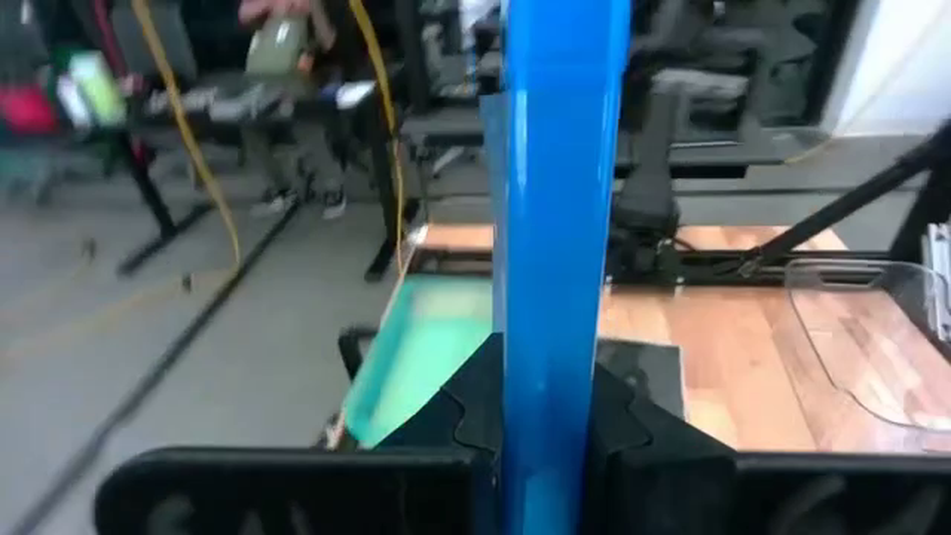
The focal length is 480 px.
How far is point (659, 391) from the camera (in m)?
0.587
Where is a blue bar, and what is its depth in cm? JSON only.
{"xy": [569, 34], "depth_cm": 5.4}
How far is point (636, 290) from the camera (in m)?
0.757
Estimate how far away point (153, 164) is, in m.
3.354
